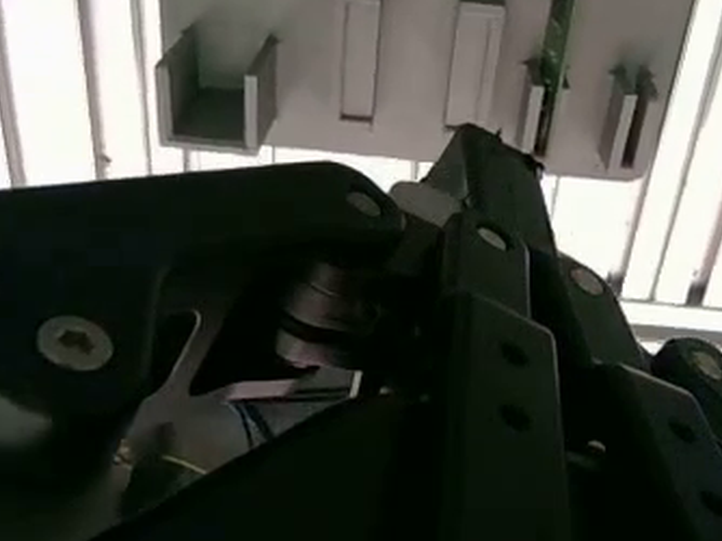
Operator: Distance from camera to pixel 100,301: does it exceed 6 inches? (yes/no)
Robot: no
Operator: Can you measure pixel 333,14 to pixel 524,72? Use inches.
Robot: ~3.1 inches
Operator: Pick the farther one: pixel 623,278 or pixel 524,72.
Robot: pixel 623,278
Operator: Where along the depth axis is pixel 333,14, counting from the camera? Use inches.
Robot: ~12.7 inches
Operator: Which object lies further away from the lens, pixel 604,297 or pixel 277,143?
Robot: pixel 277,143
Operator: Is pixel 697,94 less than 6.2 inches away from where the picture was taken? (yes/no)
Robot: no
Operator: What is the Euclidean distance between pixel 604,297 and pixel 277,143? Use inches.
Robot: ~10.1 inches
Operator: What distance is there between pixel 697,94 and pixel 100,301? Use inches.
Robot: ~12.5 inches
